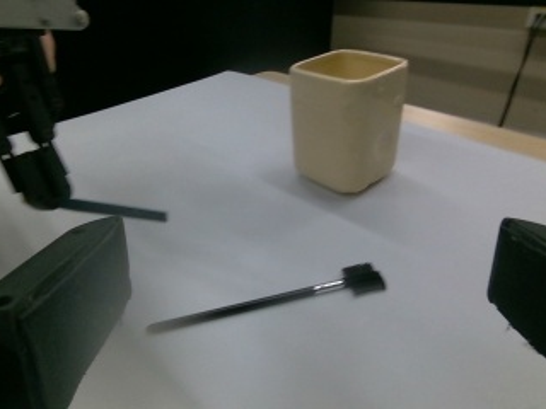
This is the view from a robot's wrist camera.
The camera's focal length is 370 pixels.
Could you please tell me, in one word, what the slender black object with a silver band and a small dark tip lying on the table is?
Brush
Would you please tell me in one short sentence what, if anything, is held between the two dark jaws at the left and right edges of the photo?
The two dark jaws are open wide and do not appear to be holding anything.
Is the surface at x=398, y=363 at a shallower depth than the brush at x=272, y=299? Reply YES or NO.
YES
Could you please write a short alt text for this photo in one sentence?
A robot's-eye view of a white tabletop with a cream-coloured container and a few slender items.
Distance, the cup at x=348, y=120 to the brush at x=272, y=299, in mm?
154 millimetres
